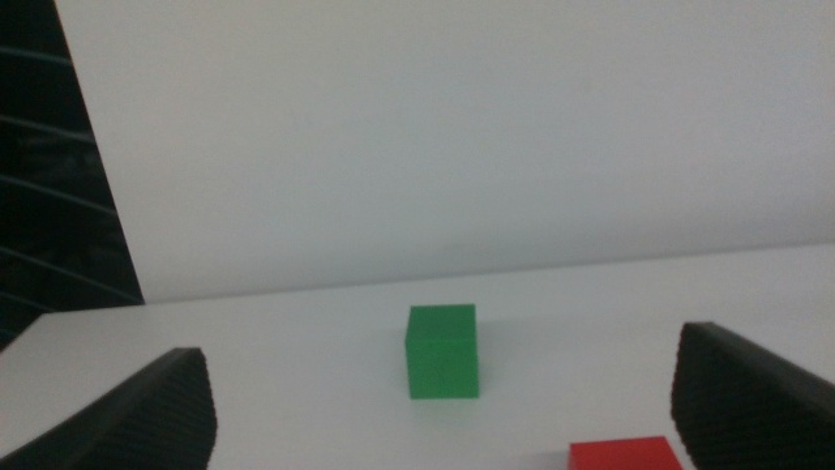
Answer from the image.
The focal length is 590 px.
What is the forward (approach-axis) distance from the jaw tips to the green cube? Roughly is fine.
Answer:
25 cm from the fingertips.
